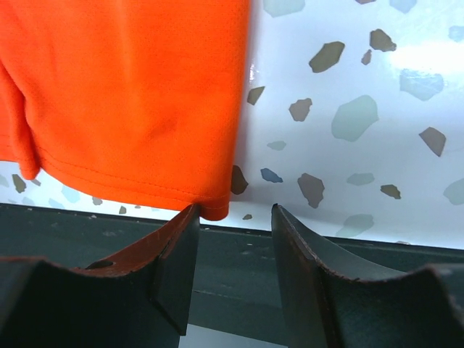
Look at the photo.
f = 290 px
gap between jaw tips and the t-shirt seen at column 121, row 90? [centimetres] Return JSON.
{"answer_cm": 8.1}
